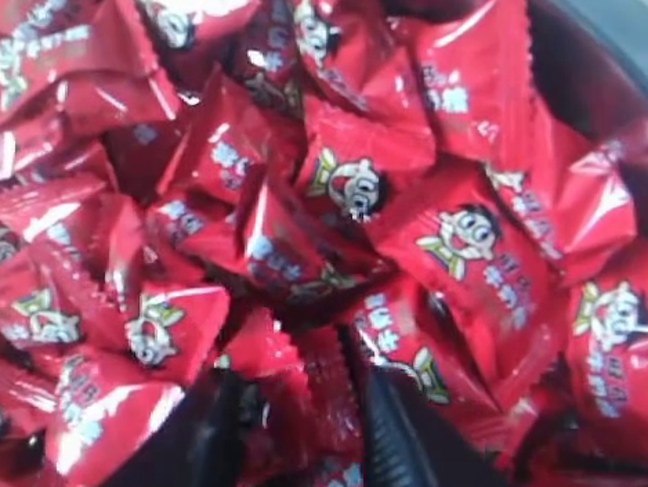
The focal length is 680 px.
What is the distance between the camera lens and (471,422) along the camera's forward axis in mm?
129

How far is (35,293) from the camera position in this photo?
0.458ft

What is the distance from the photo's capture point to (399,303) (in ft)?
0.442

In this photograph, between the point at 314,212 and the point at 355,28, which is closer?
the point at 355,28

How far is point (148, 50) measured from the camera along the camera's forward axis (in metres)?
0.126

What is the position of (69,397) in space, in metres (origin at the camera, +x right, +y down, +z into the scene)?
(-0.049, 0.030, 0.132)

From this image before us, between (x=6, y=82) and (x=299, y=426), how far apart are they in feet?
0.287

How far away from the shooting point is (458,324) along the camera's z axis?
0.133 metres

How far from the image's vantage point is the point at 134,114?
0.423 ft

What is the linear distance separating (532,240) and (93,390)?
0.089 meters

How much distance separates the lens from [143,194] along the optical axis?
0.146 metres

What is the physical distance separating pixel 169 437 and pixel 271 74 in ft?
0.255

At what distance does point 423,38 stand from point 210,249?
0.179 ft

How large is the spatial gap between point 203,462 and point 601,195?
8.0cm

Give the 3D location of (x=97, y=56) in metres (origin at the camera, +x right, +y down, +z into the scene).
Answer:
(-0.041, -0.034, 0.123)

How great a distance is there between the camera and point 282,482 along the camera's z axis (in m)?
0.147

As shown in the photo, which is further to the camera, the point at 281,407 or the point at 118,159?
the point at 118,159

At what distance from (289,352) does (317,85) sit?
2.15 inches

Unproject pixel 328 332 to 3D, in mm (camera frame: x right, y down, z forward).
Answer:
(1, 17, 133)

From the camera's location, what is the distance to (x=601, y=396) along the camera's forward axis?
0.426 feet
